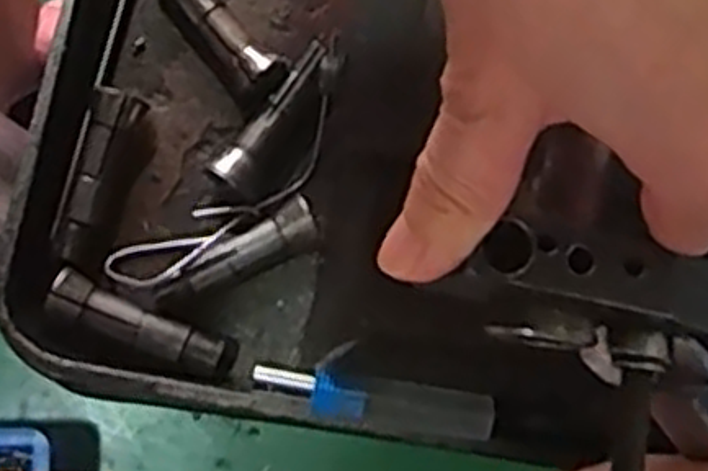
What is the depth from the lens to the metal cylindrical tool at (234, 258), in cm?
45.1
